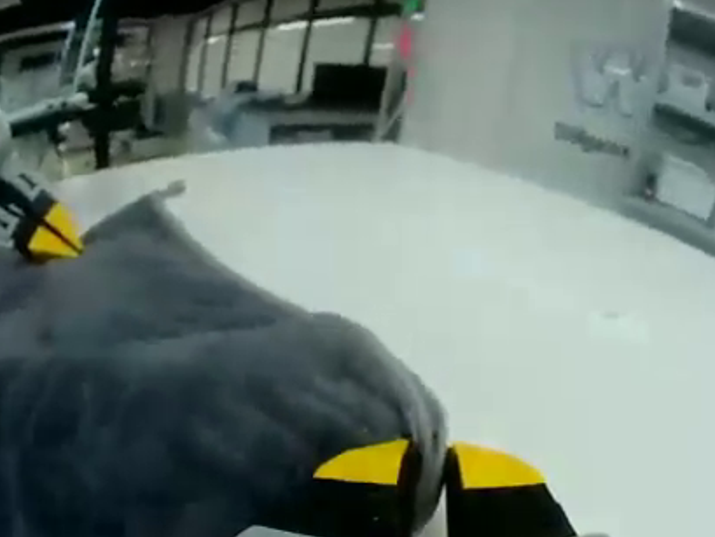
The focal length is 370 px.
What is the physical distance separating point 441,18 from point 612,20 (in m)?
1.22

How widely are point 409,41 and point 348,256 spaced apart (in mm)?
2584

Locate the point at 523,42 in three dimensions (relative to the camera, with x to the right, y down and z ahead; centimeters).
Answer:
(106.4, -156.7, 200.8)

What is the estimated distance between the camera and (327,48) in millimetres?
3701

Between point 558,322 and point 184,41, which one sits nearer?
point 558,322

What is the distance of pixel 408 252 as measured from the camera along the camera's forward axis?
0.33 meters

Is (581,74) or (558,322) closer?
(558,322)

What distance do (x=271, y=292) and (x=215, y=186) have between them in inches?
11.16

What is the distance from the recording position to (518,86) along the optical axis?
7.024ft

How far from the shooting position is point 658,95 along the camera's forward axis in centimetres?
120.8

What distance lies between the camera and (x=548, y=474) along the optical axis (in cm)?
12.7

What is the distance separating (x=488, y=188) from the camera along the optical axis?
644 millimetres

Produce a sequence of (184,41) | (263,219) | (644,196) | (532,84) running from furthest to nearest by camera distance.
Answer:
(184,41), (532,84), (644,196), (263,219)

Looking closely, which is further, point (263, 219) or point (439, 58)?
point (439, 58)

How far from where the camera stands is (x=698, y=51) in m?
1.23

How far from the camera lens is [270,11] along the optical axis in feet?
13.41

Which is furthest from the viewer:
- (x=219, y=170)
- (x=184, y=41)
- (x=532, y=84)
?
(x=184, y=41)

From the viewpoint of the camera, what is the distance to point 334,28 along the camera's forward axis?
356.5cm

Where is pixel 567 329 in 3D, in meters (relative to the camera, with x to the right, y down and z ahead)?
(0.150, 0.045, 0.234)

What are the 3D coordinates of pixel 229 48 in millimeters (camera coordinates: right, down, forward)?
(-2101, -3333, 4746)

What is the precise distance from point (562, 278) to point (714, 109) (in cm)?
200.2

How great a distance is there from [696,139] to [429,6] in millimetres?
2081

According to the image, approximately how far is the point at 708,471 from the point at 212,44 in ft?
21.85
